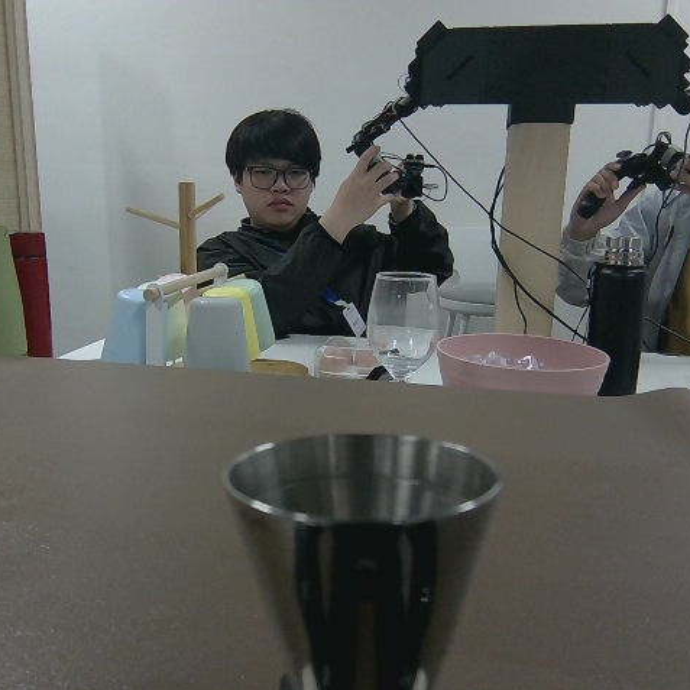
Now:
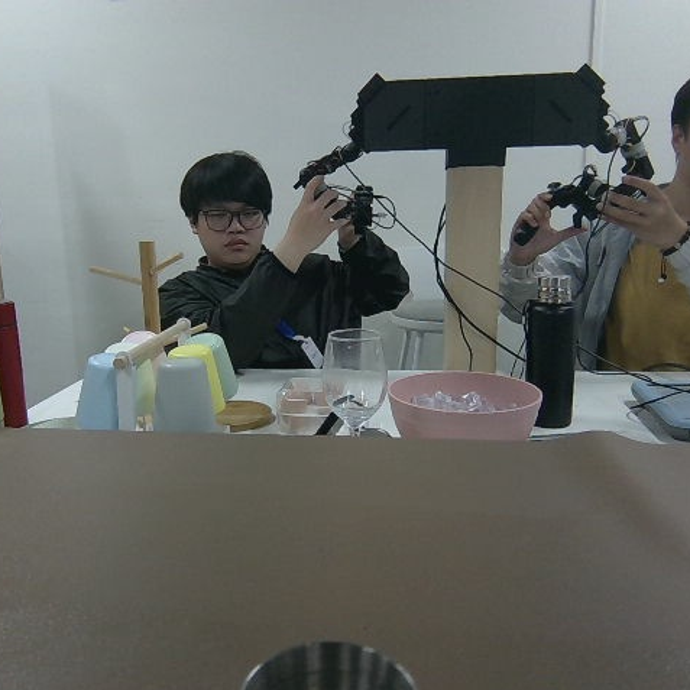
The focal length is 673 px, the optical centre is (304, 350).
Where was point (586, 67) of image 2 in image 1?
[669, 18]
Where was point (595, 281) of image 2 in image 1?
[660, 261]
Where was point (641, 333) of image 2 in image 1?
out of view
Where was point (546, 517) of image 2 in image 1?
[625, 466]
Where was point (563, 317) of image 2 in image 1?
[633, 281]
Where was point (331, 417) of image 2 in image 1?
[375, 371]
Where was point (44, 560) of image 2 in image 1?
[50, 474]
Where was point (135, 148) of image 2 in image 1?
[182, 115]
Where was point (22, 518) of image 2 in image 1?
[32, 435]
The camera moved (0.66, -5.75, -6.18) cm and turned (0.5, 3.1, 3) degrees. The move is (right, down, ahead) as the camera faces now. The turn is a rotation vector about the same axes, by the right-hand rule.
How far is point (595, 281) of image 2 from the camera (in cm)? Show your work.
Same point in image 1: (660, 261)
Lens distortion: small
Corrected for the turn = (660, 261) rotated by (-0.5, -3.1, -3) degrees = (609, 252)
Parallax in y = 252 - 281 = -29 px
Pixels from centre = 252 - 350 = -98 px
Depth = (focal length * move down - pixels from centre * move ahead) / parallax = (673 * (-5.75) - (-98) * (-6.18)) / (-29) = (-3869.75 - 605.64) / (-29) = -4475.39 / (-29) = 154.3 cm
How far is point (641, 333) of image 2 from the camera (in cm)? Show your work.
Same point in image 1: out of view, so can't triangulate
Depth by eye ≈ 149.6 cm
